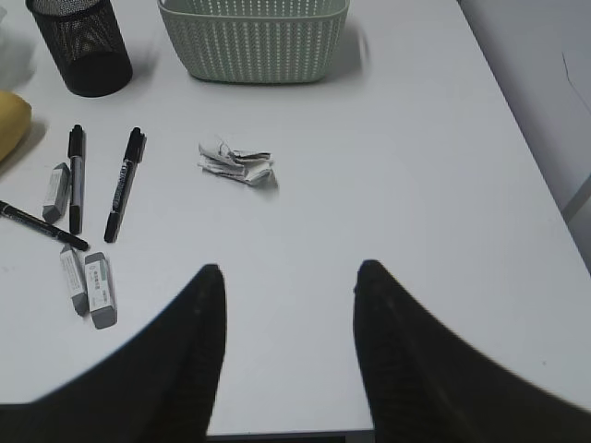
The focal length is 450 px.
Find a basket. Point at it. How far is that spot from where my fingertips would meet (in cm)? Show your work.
Where the fingertips would meet: pixel (293, 299), depth: about 12.1 cm
Basket: pixel (226, 41), depth: about 45.8 cm
Ahead = object depth - fingertip depth = 45.8 - 12.1 = 33.7 cm
Right of the fingertips: about -7.0 cm
Down from the fingertips: about -19.0 cm
Total distance = sqrt(ahead^2 + right^2 + down^2) = sqrt(33.7^2 + (-7.0)^2 + (-19.0)^2) = 39.3 cm
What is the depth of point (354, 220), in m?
0.393
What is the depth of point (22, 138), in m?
0.453
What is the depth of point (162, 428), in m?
0.065
